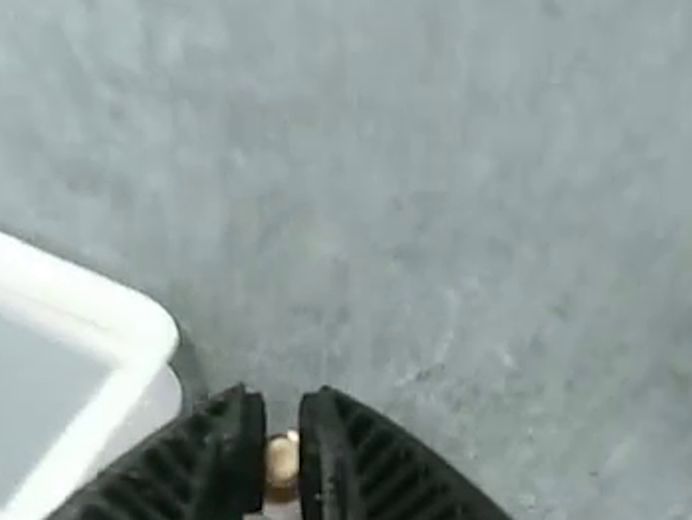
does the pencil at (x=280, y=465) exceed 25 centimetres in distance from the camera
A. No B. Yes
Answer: A
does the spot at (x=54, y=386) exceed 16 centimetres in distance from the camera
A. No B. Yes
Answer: B
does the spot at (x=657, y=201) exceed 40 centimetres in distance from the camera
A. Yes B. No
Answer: B
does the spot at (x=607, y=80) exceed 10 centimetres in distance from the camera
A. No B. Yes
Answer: B
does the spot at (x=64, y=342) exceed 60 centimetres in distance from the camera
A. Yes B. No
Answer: B
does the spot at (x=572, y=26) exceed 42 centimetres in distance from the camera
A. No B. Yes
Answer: A
